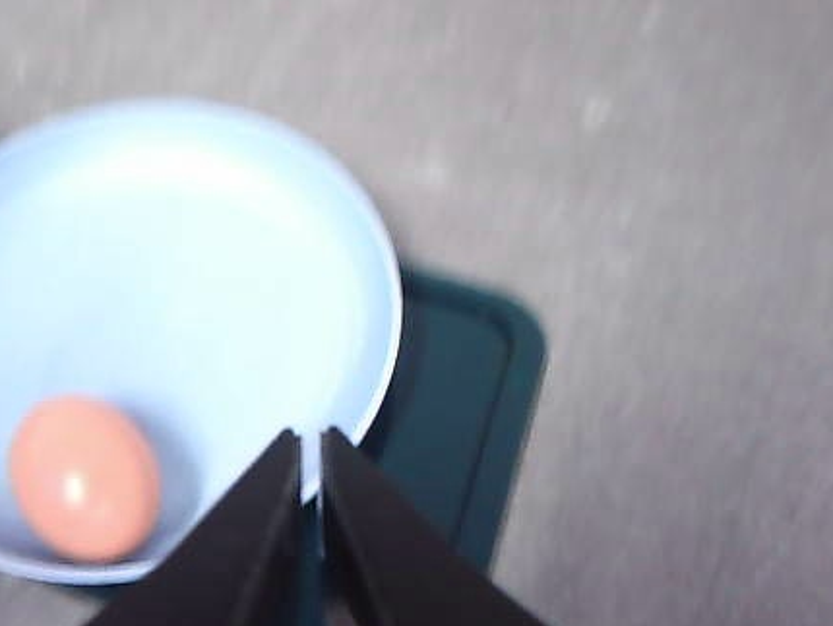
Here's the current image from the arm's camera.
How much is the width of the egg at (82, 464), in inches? 1.8 inches
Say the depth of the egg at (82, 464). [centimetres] 26.9 centimetres
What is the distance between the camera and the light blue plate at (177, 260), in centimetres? 36.4 centimetres
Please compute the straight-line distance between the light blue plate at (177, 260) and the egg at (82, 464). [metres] 0.114 metres
